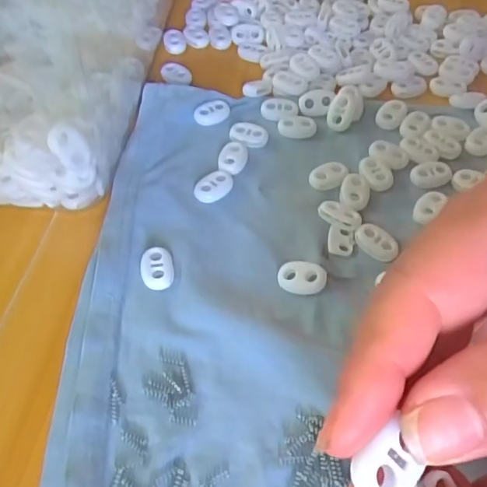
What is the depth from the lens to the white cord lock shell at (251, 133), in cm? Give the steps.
Edge pixels: (231, 127), (267, 142)
Actual size parallel to the image plane ≈ 2.2 cm
Apparent size = √((267 - 231)² + (142 - 127)²) = 39 px
Focal length ≈ 500 px
Distance from the camera = focal length × actual size / apparent size = 500 × 2.2 / 39 = 28.2 cm
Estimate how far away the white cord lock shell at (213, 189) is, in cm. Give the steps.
Edge pixels: (195, 197), (231, 176)
Actual size parallel to the image plane ≈ 2.3 cm
Apparent size = √((231 - 195)² + (197 - 176)²) = 42 px
Distance from the camera = focal length × actual size / apparent size = 500 × 2.3 / 42 = 27.4 cm
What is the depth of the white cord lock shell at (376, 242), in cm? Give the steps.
Edge pixels: (357, 229), (396, 256)
Actual size parallel to the image plane ≈ 2.3 cm
Apparent size = √((396 - 357)² + (256 - 229)²) = 47 px
Distance from the camera = focal length × actual size / apparent size = 500 × 2.3 / 47 = 24.5 cm
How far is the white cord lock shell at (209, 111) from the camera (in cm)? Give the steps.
Edge pixels: (194, 119), (229, 107)
Actual size parallel to the image plane ≈ 2.3 cm
Apparent size = √((229 - 194)² + (119 - 107)²) = 37 px
Distance from the camera = focal length × actual size / apparent size = 500 × 2.3 / 37 = 31.1 cm
